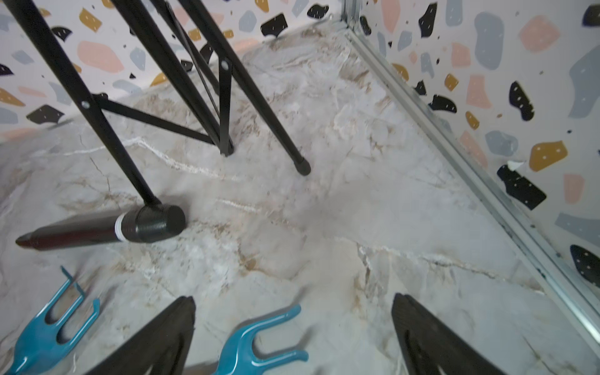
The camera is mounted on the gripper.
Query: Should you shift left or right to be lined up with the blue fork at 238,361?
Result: Left
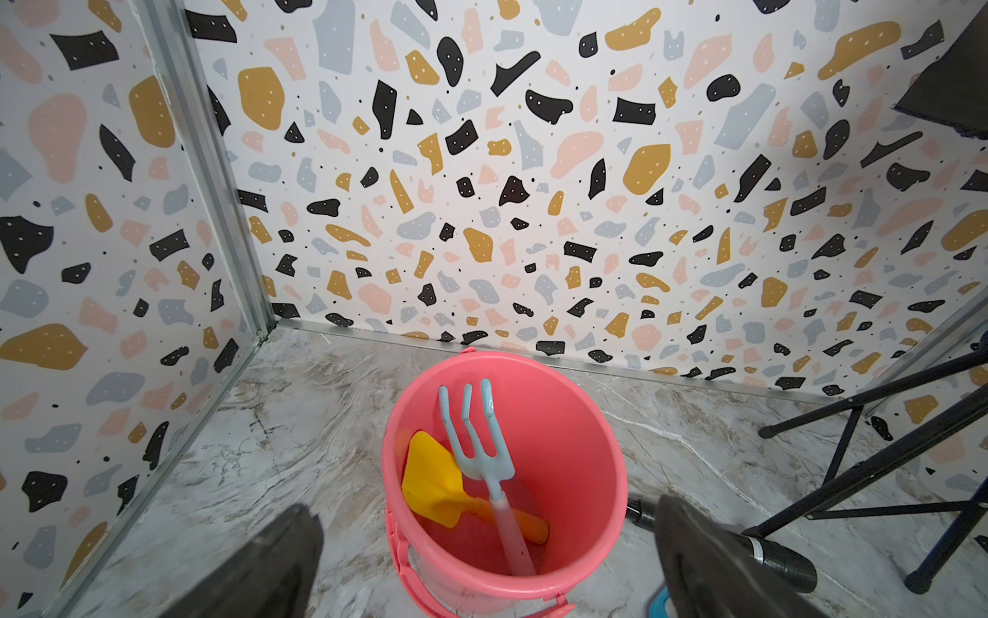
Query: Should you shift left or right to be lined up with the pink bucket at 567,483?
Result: Right
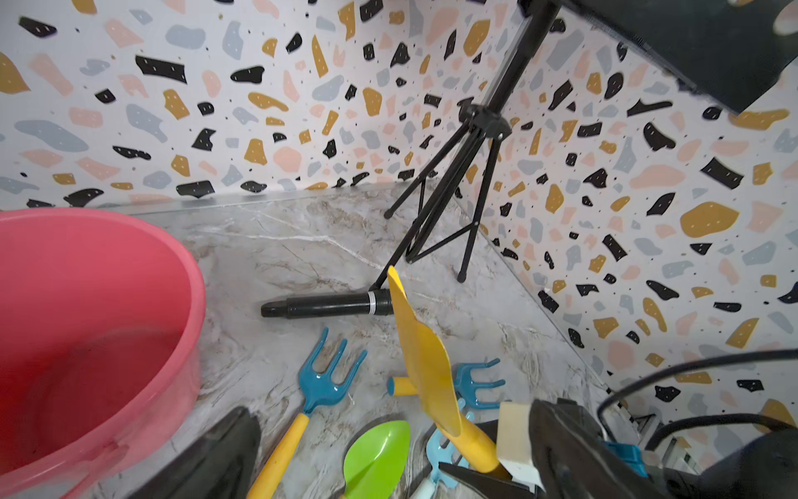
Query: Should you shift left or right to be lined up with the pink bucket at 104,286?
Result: Left
